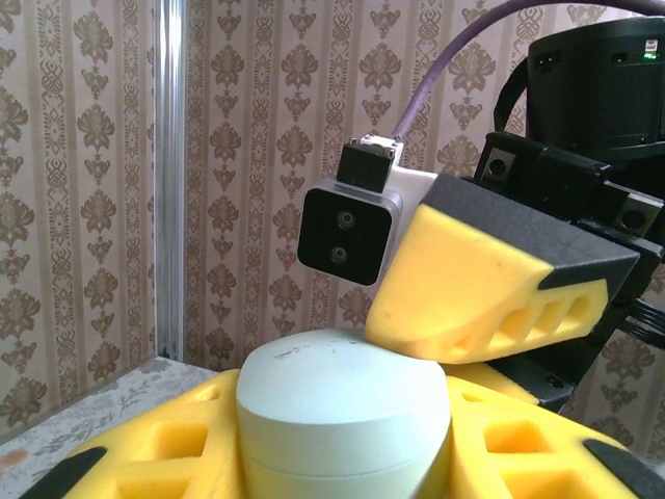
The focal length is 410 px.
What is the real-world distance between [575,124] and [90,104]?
693mm

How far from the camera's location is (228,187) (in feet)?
2.533

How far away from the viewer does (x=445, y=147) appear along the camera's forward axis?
638mm

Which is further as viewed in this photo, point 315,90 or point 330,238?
point 315,90

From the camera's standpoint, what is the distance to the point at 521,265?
8.2 cm

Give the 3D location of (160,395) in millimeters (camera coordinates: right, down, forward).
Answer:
(-296, 245, 677)

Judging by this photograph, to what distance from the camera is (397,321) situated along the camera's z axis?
8.6 centimetres

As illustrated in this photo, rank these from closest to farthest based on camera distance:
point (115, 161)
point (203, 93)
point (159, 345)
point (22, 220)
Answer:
1. point (22, 220)
2. point (115, 161)
3. point (203, 93)
4. point (159, 345)

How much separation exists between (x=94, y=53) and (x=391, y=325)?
2.432ft

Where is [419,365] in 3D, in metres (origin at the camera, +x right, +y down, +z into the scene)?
(0.016, 0.022, 0.076)

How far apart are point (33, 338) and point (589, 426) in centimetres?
86.6

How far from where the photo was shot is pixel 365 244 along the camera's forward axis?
182mm

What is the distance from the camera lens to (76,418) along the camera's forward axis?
0.599 m

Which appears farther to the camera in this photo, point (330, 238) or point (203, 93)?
point (203, 93)

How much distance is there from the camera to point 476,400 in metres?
0.074

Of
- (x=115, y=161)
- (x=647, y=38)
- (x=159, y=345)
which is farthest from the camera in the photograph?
(x=159, y=345)

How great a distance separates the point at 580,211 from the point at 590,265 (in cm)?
5.0

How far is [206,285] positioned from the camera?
0.826 m

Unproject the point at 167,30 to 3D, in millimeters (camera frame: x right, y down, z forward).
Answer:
(-305, -398, 727)

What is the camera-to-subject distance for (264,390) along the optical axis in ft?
0.220

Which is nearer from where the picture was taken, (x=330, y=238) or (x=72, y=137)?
(x=330, y=238)

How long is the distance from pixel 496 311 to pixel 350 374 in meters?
0.034

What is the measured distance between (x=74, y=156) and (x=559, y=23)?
29.21 inches
